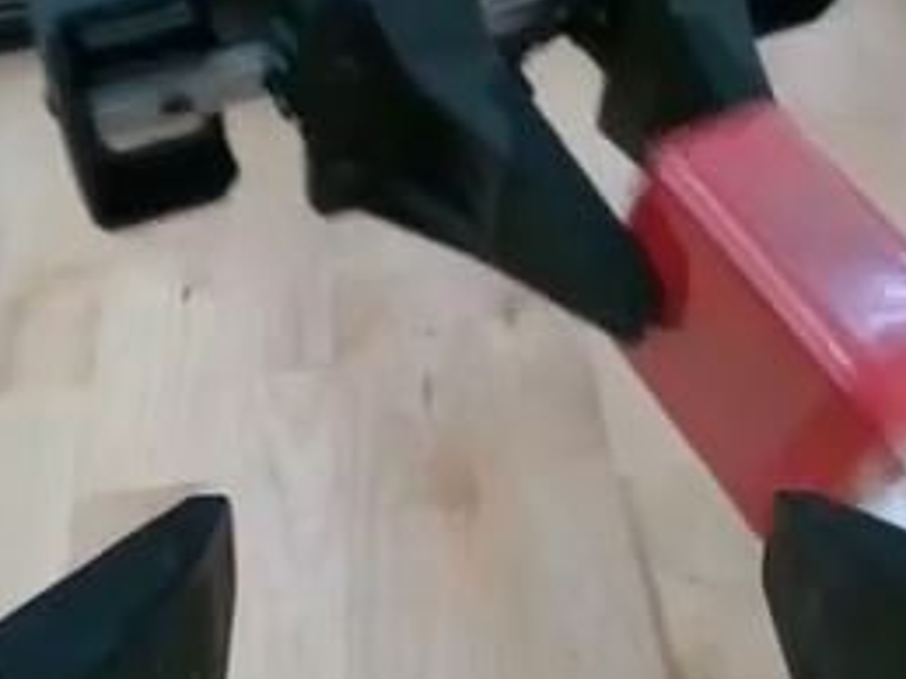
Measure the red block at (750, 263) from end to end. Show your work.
Real size: about 5.7 cm
Endpoints: (661, 142), (892, 455)
Apparent size = sqrt((892 - 661)^2 + (455 - 142)^2) = 389 px
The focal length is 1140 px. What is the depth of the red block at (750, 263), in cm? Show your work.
Distance from the camera = focal length * real size / apparent size = 1140 * 5.7 / 389 = 16.7 cm
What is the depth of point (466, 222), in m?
0.207
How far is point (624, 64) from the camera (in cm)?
23.0
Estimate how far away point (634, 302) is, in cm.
18.0
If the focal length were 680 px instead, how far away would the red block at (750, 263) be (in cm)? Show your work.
Distance from the camera = focal length * real size / apparent size = 680 * 5.7 / 389 = 10.0 cm
